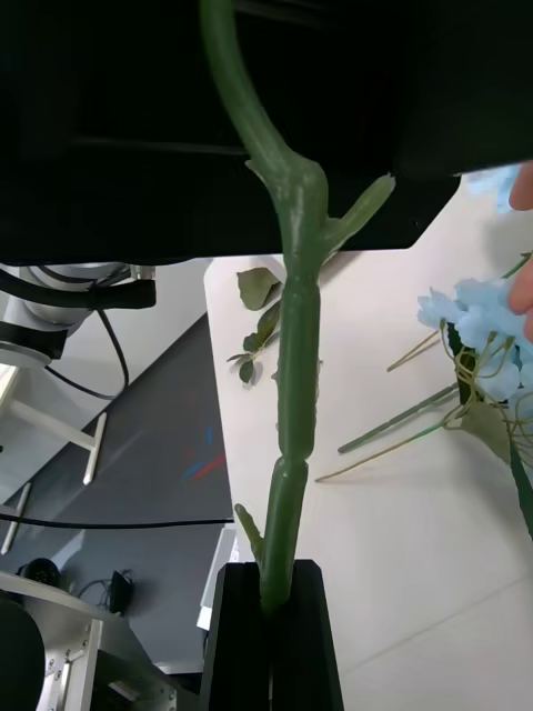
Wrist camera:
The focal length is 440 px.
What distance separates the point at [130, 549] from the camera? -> About 2.05 m
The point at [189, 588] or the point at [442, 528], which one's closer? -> The point at [442, 528]
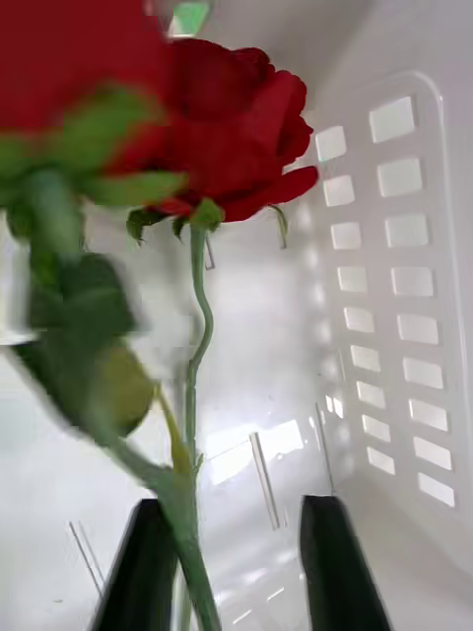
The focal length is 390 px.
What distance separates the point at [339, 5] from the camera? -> About 0.17 m
